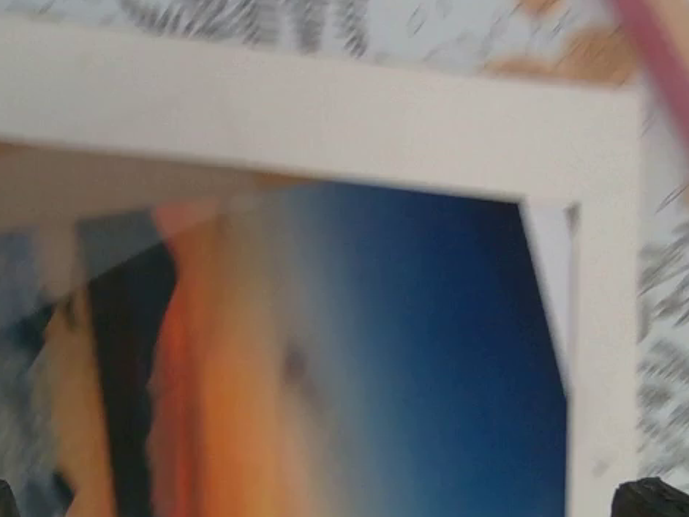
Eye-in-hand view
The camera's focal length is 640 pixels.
Is it the spot at pixel (x=91, y=41) or the spot at pixel (x=41, y=400) that's closer to the camera?
The spot at pixel (x=41, y=400).

What's the camera depth reading for the spot at pixel (x=151, y=492)? No need to be exact. Say it as you would aloud.
Twenty-one centimetres.

How far into the scene is the spot at pixel (x=261, y=142), counting from the camera? No need to be exact. Say it as you would aloud.
Twenty-five centimetres.

Please report the distance between the lens and the spot at pixel (x=104, y=24). No need to be exact. Say it as you would aloud.
Twenty-five centimetres.

What's the as-the-crow-flies distance from the spot at pixel (x=261, y=142) to the spot at pixel (x=151, y=492)? No need to be exact. Say it as you would aloud.
Thirteen centimetres.

depth from camera for the spot at pixel (x=87, y=40)
No need to be exact. Say it as you would aloud.
Twenty-five centimetres.

